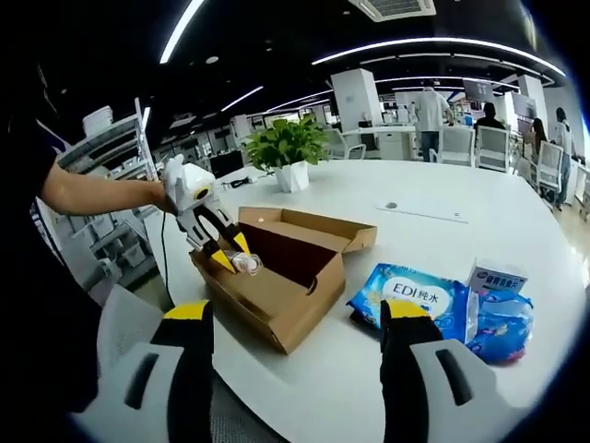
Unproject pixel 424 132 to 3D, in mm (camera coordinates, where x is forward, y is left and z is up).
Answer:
(2029, -1748, 1167)

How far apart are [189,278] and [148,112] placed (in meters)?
4.726

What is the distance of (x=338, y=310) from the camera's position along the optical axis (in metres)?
0.290

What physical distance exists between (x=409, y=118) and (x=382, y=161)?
465.0 cm

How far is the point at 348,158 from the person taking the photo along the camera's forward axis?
2.921 m

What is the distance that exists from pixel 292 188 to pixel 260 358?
2.336 feet

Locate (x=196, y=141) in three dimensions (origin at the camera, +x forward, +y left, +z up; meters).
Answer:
(5.735, 3.425, 2.653)

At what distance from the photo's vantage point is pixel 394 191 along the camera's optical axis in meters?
0.635

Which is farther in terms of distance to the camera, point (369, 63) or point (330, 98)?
point (330, 98)

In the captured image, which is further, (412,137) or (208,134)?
(208,134)

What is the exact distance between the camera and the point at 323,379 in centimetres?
18.9

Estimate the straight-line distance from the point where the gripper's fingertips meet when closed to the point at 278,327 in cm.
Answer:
11.1

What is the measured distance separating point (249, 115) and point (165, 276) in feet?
21.941

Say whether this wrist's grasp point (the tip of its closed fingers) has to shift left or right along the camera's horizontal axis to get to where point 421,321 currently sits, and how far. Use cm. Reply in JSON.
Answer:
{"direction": "right", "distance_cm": 5.0}

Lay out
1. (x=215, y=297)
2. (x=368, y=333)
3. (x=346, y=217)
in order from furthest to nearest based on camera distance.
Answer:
(x=346, y=217) → (x=215, y=297) → (x=368, y=333)

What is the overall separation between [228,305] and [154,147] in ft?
23.676

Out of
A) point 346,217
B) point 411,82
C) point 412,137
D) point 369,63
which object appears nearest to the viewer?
point 346,217

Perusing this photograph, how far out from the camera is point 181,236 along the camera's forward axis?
2.396ft

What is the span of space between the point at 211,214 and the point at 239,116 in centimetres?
675.6

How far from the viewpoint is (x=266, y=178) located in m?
1.238

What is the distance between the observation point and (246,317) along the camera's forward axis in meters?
0.261

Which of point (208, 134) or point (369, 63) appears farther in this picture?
point (208, 134)

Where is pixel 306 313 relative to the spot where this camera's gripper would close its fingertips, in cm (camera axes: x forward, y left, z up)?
(11.6, -0.3, -7.4)

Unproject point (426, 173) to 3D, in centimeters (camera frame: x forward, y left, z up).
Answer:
(71.8, -58.8, 20.0)

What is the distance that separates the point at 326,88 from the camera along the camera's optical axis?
17.065ft

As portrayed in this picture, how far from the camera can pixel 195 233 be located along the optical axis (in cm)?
28.2

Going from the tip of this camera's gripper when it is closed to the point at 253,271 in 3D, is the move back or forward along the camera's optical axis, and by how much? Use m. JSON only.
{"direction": "forward", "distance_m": 0.155}
